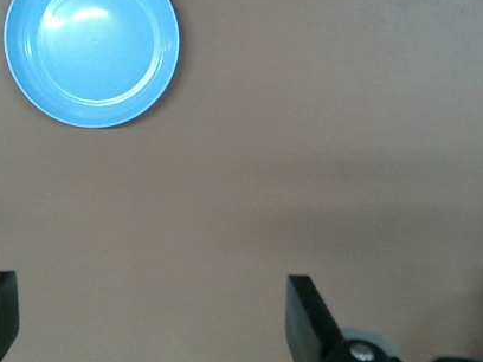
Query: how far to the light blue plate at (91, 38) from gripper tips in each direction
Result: 97 mm to the left; 110 mm up; 391 mm forward.
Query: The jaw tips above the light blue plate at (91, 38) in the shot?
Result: No.
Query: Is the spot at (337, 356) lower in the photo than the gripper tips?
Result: Yes.
